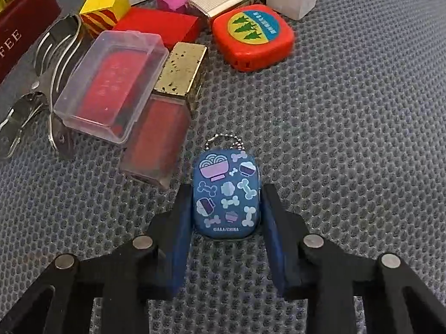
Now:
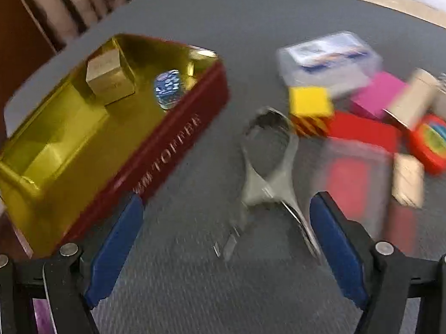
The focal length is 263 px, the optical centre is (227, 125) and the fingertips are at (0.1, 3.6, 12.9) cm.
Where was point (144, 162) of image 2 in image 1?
out of view
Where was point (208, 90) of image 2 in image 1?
[28, 7]
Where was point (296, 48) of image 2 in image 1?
out of view
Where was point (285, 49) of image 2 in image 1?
out of view
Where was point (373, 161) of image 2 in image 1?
[147, 51]
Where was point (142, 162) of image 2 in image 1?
out of view
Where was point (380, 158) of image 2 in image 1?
[156, 47]
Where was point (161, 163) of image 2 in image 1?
out of view
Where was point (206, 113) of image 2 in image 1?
[31, 28]
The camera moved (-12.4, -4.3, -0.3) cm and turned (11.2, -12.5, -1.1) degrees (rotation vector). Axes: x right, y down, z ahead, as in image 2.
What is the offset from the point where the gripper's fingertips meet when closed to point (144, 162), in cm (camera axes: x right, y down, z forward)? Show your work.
Match in image 1: out of view, so can't triangulate
Estimated depth ~ 19.1 cm
Right of the camera ~ -6.3 cm
Down from the camera ~ 2.8 cm
Offset = (right, down, depth) - fingertips = (-6.3, 2.8, 19.1) - (0.1, 3.6, 12.9) = (-6.4, -0.8, 6.2) cm
Would the fingertips close on that exact spot? no
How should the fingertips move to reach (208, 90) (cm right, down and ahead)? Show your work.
Match in image 1: (28, 7)
Lens distortion: too large to triangulate
Estimated depth ~ 23.1 cm
Right of the camera = (x - centre x) * depth / focal length = (208 - 227) * 23.1 / 263 = -1.7 cm
Down from the camera = (y - centre y) * depth / focal length = (90 - 125) * 23.1 / 263 = -3.1 cm
Offset = (right, down, depth) - fingertips = (-1.7, -3.1, 23.1) - (0.1, 3.6, 12.9) = (-1.8, -6.7, 10.2) cm
Would the fingertips close on that exact spot? no
